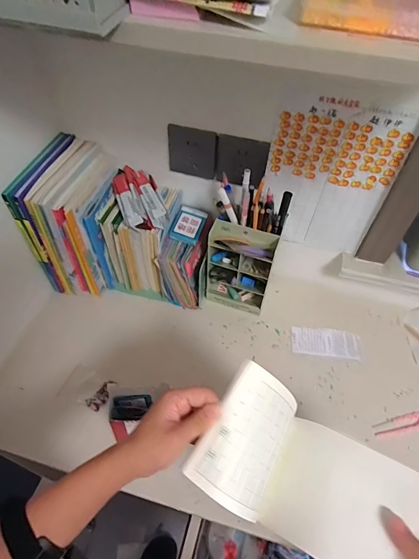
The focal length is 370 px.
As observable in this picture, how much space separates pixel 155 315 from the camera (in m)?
0.765

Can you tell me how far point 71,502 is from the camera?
0.329m

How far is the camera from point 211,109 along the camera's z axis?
0.625m

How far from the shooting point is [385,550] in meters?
0.369

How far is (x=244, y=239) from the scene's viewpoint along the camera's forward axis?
652 mm

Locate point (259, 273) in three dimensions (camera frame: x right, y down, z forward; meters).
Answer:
(0.094, -0.011, 0.696)

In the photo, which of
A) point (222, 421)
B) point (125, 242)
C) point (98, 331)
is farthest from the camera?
point (98, 331)

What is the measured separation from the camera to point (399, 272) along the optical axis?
707mm

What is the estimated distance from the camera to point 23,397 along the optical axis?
647mm

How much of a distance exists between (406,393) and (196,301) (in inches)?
17.13

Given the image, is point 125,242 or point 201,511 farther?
point 125,242

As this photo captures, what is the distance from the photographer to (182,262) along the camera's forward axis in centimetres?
69.2

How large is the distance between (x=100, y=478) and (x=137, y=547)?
1015mm

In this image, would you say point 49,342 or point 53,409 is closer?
point 53,409

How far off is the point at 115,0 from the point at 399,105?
1.339ft

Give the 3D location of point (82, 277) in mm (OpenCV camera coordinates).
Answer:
(-260, -4, 749)

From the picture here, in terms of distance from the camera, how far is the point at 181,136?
626mm

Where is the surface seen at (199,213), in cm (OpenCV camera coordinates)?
(-2.0, -13.1, 73.2)

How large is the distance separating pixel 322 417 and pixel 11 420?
1.780ft

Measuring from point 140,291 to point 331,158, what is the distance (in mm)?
461

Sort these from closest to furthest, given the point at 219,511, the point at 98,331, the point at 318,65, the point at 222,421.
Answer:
the point at 318,65 < the point at 222,421 < the point at 219,511 < the point at 98,331

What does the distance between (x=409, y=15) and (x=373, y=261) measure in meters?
0.510

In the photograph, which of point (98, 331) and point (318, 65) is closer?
point (318, 65)
